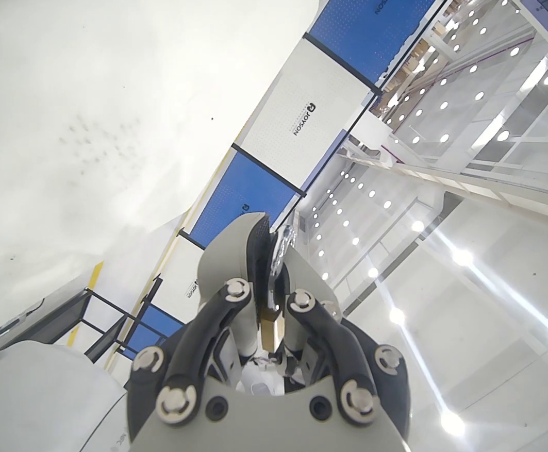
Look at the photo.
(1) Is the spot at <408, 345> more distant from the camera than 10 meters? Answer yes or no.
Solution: no
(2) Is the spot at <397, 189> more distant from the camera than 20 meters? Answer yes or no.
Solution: no
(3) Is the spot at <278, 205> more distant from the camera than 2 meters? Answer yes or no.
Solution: yes
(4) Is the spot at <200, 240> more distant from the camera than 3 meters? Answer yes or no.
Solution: yes
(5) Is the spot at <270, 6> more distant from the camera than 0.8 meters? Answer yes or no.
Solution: no
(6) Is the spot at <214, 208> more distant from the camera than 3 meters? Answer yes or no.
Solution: yes
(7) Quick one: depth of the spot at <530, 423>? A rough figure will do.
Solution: 4.5 meters
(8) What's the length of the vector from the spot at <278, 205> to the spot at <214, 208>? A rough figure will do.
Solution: 0.9 meters
